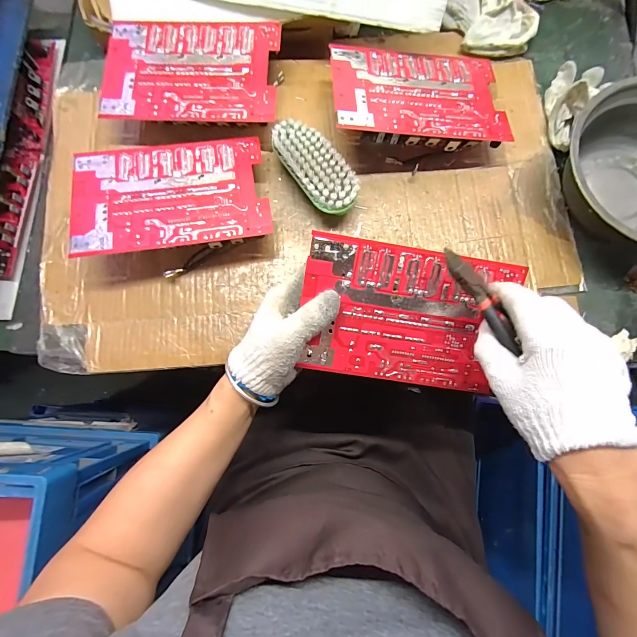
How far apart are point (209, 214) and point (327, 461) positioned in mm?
336

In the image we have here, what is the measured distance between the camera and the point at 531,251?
380 millimetres

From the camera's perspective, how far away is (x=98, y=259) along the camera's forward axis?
37.6 cm

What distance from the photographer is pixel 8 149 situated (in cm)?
48.2

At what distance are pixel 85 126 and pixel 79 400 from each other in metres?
0.916

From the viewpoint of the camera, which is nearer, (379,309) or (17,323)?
(379,309)

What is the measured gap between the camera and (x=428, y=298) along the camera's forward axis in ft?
1.006

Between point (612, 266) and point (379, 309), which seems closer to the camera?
point (379, 309)

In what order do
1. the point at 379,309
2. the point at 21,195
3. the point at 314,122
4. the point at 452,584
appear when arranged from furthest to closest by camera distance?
the point at 21,195 > the point at 314,122 > the point at 379,309 > the point at 452,584

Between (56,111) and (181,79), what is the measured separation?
0.166 metres

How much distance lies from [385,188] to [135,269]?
30.6 cm

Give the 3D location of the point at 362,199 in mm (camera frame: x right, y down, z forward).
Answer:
(52, -142, 392)

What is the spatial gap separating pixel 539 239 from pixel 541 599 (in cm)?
52.5

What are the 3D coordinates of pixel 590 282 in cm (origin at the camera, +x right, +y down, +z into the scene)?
(31.0, -4.1, 37.7)

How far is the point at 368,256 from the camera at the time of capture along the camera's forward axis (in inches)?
11.61

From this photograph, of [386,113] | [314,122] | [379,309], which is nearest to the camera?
[379,309]

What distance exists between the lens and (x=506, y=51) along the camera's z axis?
1.368 ft

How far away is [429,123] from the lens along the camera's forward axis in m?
0.355

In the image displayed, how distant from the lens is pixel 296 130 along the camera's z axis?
368 millimetres

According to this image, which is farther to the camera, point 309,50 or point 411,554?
point 309,50

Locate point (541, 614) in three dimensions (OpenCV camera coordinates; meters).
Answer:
(0.327, 0.434, 0.484)

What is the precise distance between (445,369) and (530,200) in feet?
0.773

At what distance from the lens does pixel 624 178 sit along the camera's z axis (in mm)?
399
